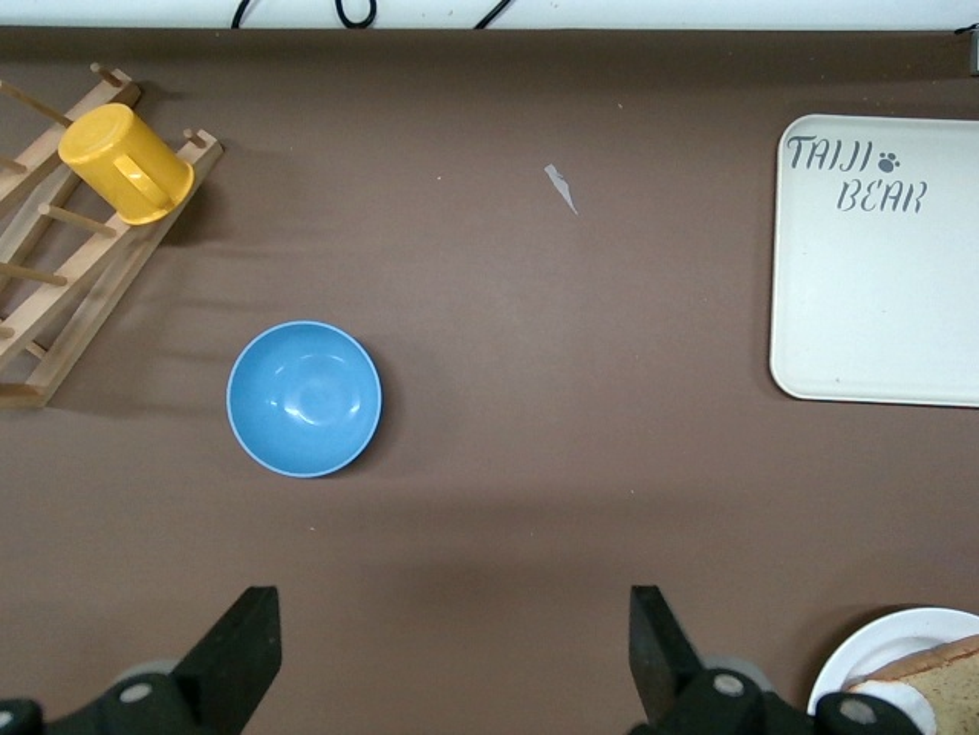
Q: Should a centred tool travel away from or towards the left side of the frame to grab the white plate at (x=875, y=294)?
A: away from
Q: To blur out the blue bowl at (x=303, y=386) for privacy, which half of the image can stay sharp, right or left?
A: right
